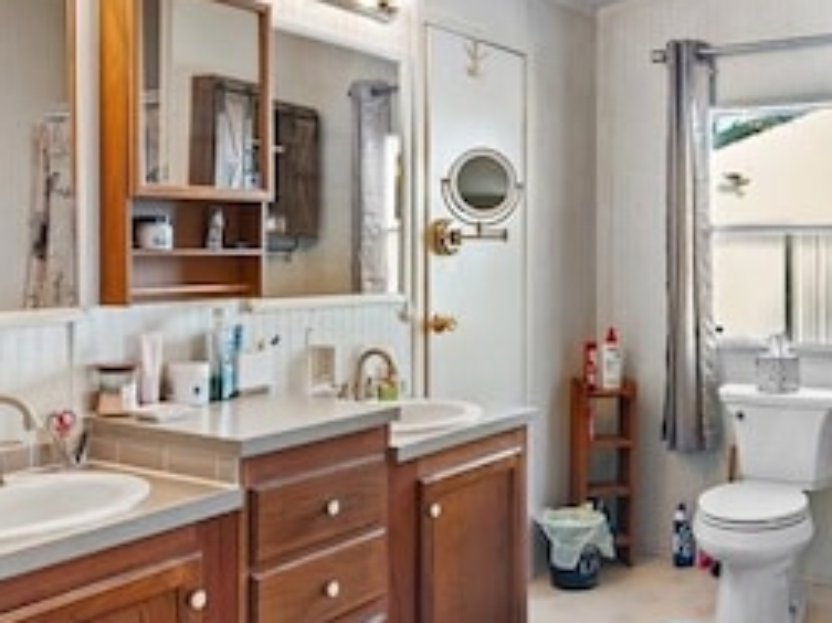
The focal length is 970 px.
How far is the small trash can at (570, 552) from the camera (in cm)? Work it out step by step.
Edges: (575, 506), (575, 589)
True size ≈ 32.7 cm
Apparent size = 589 - 506 = 83 px
Depth = focal length · true size / apparent size = 970 · 32.7 / 83 = 382.2 cm
